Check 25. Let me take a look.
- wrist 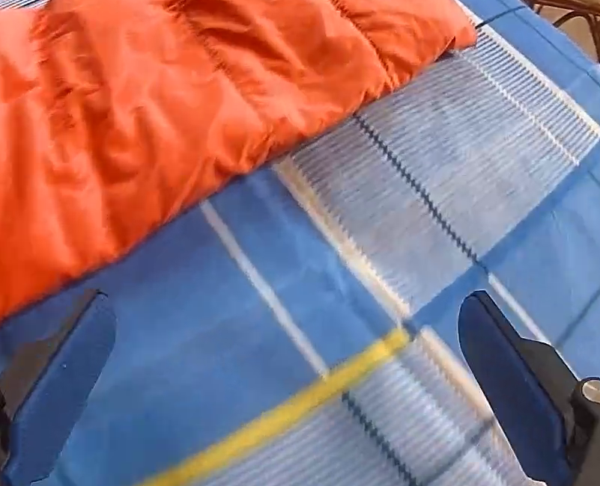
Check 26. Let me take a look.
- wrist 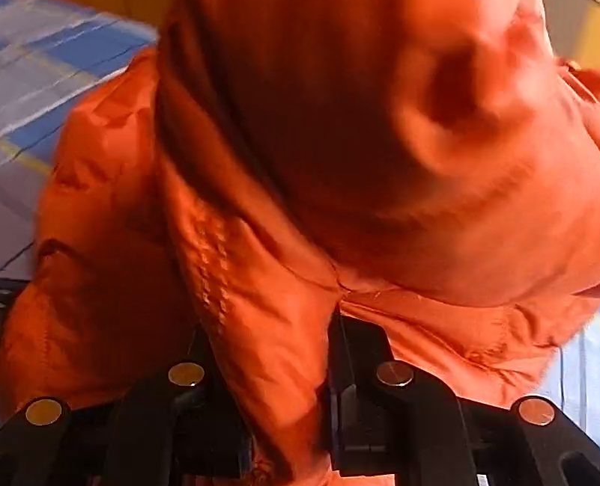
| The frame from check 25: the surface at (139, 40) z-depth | 0.171 meters |
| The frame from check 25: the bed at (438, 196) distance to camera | 0.182 meters |
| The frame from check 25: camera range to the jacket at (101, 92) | 0.161 meters |
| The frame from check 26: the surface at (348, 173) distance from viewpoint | 0.079 meters |
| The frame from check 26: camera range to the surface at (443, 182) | 0.076 meters |
